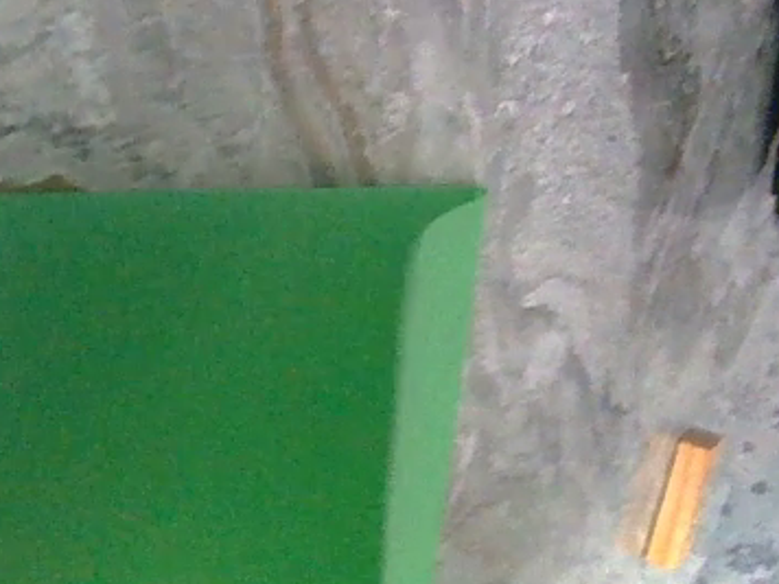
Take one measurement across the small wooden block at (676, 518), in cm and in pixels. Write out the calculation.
Real size ≈ 6.4 cm
Endpoints: (662, 566), (702, 432)
Size in pixels = sqrt((702 - 662)^2 + (566 - 432)^2) = 140 px
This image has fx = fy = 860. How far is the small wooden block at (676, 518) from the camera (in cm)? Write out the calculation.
Distance = focal length * real size / size in pixels = 860 * 6.4 / 140 = 39.3 cm
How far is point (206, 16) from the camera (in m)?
0.09
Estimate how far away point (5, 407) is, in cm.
7.5
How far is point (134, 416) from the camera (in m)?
0.08
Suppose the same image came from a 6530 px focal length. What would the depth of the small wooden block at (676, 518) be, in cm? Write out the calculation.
Distance = focal length * real size / size in pixels = 6530 * 6.4 / 140 = 298.5 cm
